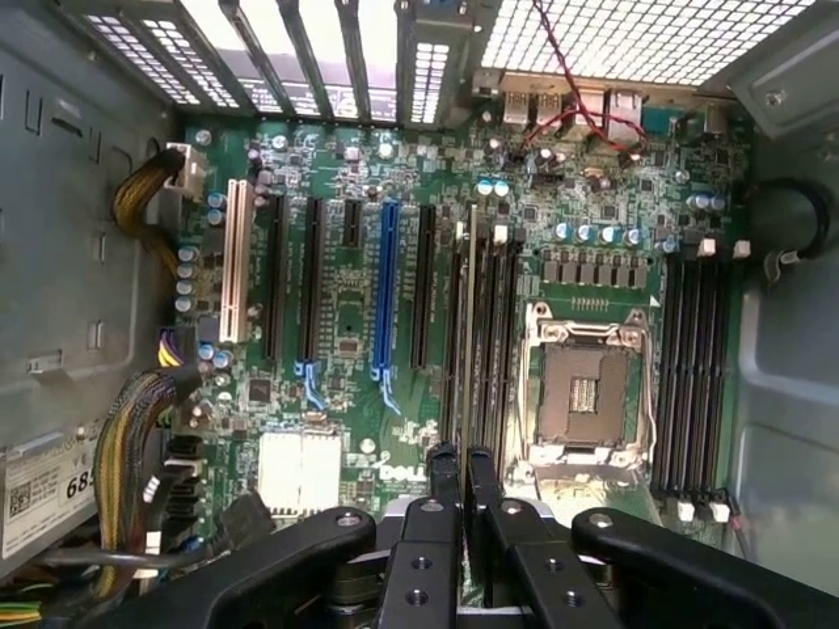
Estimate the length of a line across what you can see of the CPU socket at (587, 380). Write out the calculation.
Real span ≈ 8.1 cm
Edges: (585, 464), (589, 323)
Span in the image = sqrt((589 - 585)^2 + (464 - 323)^2) = 141 px
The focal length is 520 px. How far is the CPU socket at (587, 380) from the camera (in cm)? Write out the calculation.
Distance = focal length * real span / span in the image = 520 * 8.1 / 141 = 29.9 cm
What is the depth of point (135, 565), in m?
0.20
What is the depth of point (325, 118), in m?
0.28
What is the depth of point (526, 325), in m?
0.29
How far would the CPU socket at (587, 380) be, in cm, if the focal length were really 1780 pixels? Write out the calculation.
Distance = focal length * real span / span in the image = 1780 * 8.1 / 141 = 102.3 cm
